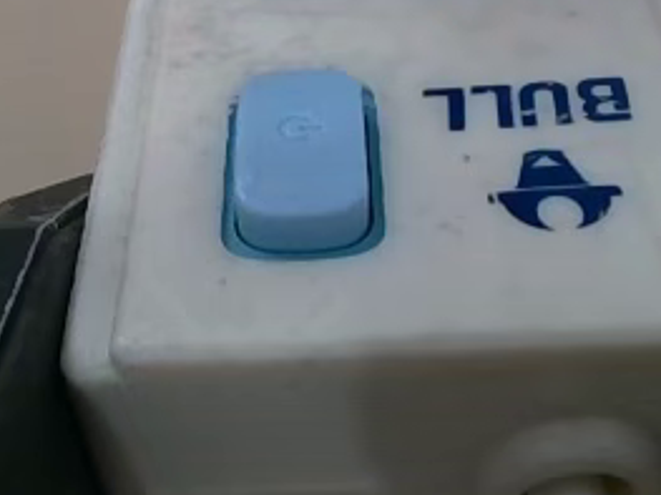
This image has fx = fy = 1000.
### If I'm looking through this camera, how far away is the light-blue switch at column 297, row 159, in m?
0.075 m

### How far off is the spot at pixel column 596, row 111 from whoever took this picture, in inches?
3.2 in

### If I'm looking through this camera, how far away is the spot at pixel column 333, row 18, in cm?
9.0 cm

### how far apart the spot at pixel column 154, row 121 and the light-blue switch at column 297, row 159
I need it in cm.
1.5 cm

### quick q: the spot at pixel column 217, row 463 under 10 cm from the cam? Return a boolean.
true

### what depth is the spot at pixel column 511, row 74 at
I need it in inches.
3.3 in

